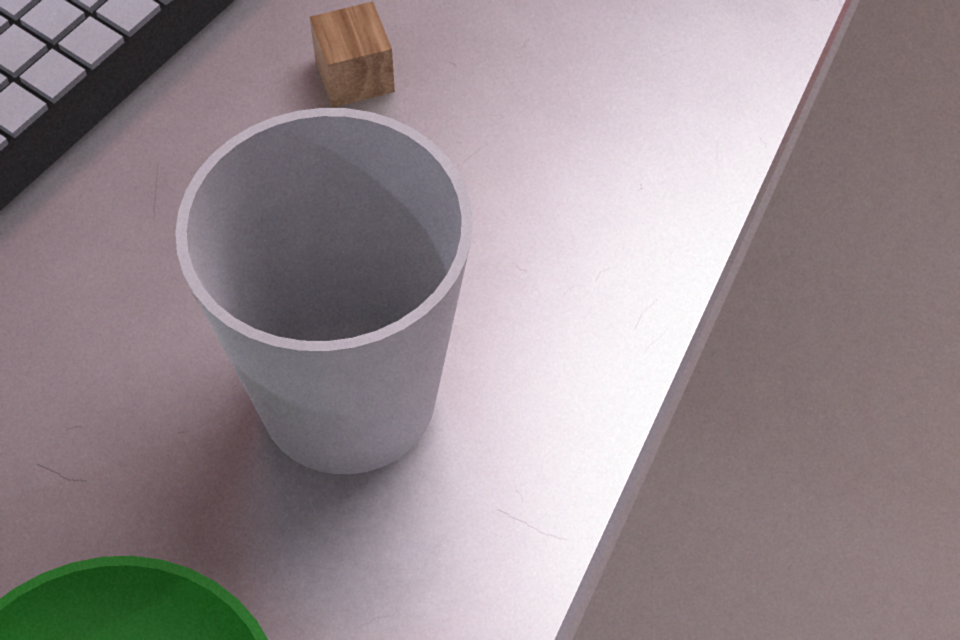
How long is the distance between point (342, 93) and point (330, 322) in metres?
0.094

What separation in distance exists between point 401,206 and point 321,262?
0.041 meters

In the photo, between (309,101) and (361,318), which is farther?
(309,101)

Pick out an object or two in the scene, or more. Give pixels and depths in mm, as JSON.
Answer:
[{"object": "cup", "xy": [329, 270], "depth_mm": 515}]

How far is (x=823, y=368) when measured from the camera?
5.290 ft

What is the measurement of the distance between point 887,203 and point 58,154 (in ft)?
4.205

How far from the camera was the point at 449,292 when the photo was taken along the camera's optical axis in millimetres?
436

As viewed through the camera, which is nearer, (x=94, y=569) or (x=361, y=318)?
(x=94, y=569)

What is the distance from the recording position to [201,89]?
0.592 m

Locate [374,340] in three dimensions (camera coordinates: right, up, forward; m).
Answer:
(-0.027, -0.005, 0.425)

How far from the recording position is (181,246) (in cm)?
44.1

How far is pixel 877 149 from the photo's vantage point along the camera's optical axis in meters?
1.754

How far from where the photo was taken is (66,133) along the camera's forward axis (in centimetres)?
56.9

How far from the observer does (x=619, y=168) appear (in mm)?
573

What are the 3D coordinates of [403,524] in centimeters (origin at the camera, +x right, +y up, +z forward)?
(-2.3, -6.2, 50.2)

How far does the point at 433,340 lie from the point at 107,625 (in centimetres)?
12.8

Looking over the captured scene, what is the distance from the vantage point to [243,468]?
512 millimetres

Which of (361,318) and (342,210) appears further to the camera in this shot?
(361,318)
